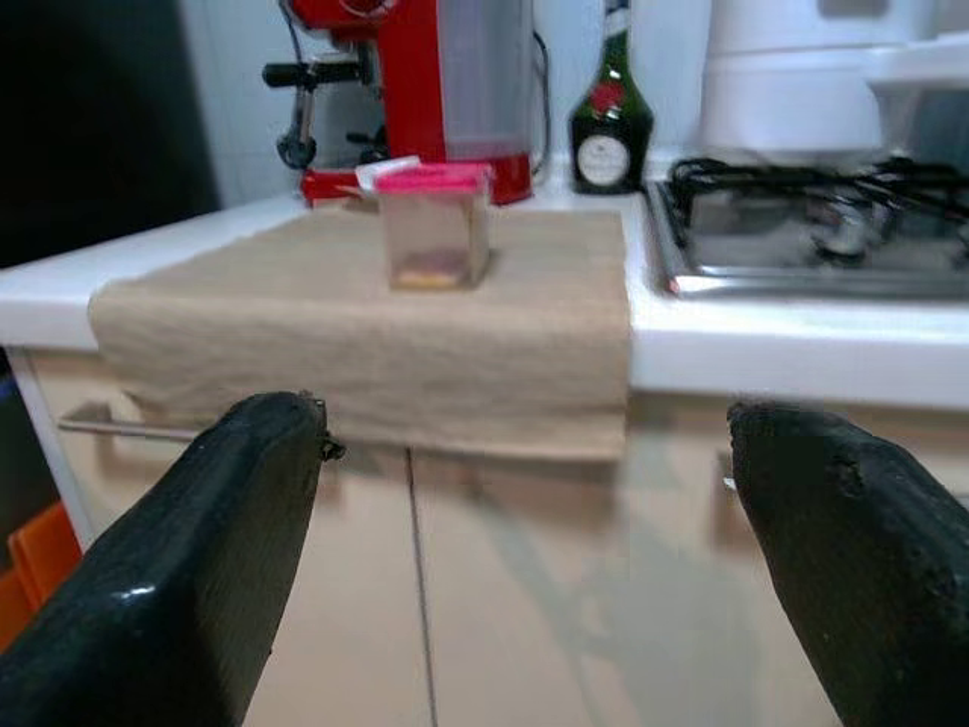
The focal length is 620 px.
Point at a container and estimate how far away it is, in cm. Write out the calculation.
Pixel: (432, 203)
Opposite edges: (383, 226), (486, 226)
Span in the image = 486 - 383 = 103 px
Physical span: about 6.2 cm
Distance from the camera = focal length * physical span / span in the image = 620 * 6.2 / 103 = 37.3 cm
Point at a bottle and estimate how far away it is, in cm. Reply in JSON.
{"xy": [610, 129], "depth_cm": 69.8}
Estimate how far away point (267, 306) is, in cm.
36.2
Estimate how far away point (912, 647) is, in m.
0.061
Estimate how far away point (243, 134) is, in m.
0.922
